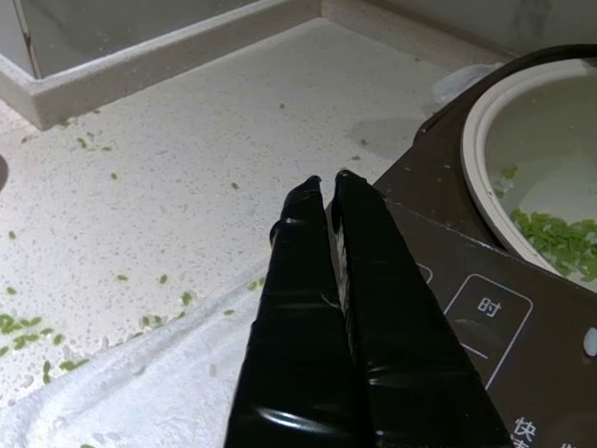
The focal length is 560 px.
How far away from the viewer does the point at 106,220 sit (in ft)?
1.52

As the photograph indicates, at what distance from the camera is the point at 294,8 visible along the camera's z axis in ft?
2.45

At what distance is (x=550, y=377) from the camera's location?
14.5 cm

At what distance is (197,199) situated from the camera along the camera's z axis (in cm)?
49.0

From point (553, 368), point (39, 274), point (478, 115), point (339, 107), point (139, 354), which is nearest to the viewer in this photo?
point (553, 368)

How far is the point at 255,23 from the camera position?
0.70 meters

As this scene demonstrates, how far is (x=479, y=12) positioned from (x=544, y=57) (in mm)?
329

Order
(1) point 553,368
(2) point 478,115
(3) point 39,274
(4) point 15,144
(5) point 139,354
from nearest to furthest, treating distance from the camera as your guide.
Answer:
1. (1) point 553,368
2. (2) point 478,115
3. (5) point 139,354
4. (3) point 39,274
5. (4) point 15,144

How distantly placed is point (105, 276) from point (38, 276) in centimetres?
5.0

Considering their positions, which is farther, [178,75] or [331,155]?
[178,75]

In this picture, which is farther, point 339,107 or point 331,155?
point 339,107

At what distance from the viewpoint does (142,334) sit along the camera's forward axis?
0.38 metres

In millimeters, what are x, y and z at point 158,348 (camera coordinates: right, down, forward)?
(-92, 83, 368)

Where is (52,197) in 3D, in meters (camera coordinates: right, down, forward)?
(-0.213, -0.022, 0.482)

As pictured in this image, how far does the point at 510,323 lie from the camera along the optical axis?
158 mm

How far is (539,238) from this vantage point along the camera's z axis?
36.7cm

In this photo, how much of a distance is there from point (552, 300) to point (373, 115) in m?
0.47

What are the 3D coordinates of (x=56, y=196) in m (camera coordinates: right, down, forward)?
(-0.210, -0.023, 0.484)

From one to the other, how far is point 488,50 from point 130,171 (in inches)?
17.01

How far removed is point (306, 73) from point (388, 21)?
0.15 meters

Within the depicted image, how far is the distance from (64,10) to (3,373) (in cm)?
34.2

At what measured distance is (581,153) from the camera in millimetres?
374

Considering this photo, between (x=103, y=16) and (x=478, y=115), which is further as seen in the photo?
(x=103, y=16)
